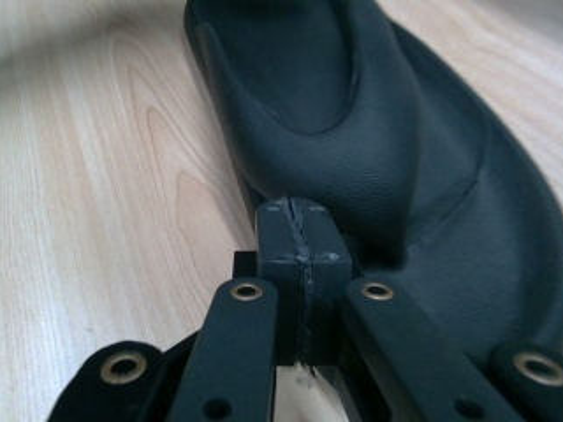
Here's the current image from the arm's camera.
Which is farther from the spot the photo was taken from, the point at [375, 387] or the point at [342, 169]? Answer in a sentence.
=> It would be the point at [342, 169].
Which is farther from the spot the photo was taken from, the point at [514, 250] or the point at [470, 364]? Answer in a sentence.
=> It would be the point at [514, 250].
Which is farther from the spot the photo was taken from, the point at [64, 194] or the point at [375, 385]? Answer in a sentence.
=> It would be the point at [64, 194].
camera to the point at [328, 334] distance pls
I need it in meters. Tell me briefly.
=> About 0.084 m.
Please determine how far apart the point at [64, 194] and the point at [375, 387] are. I need it in meters. Tell me briefly.
=> 0.192 m or so.
